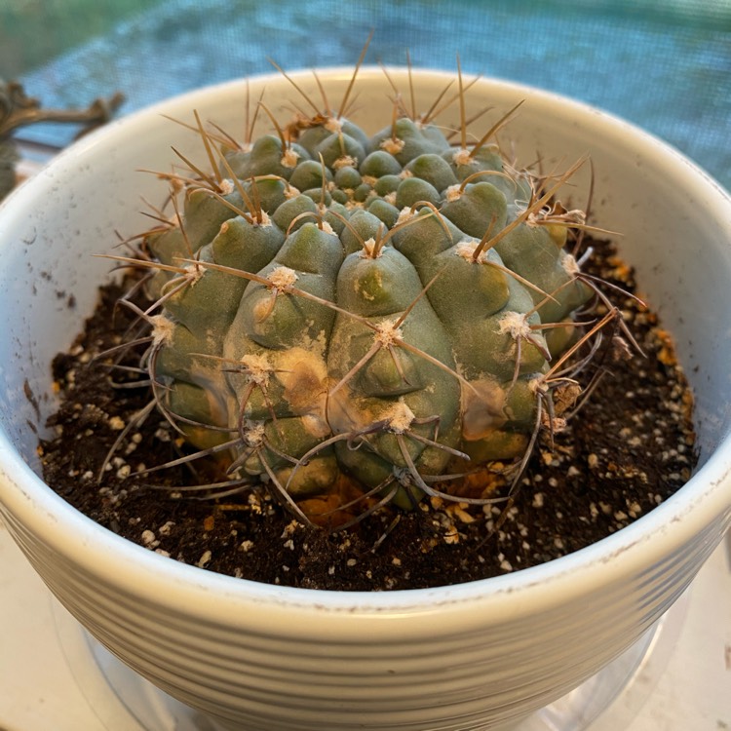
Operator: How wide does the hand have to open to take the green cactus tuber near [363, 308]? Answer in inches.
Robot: around 3.3 inches
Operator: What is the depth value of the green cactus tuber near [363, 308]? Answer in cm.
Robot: around 19.8 centimetres
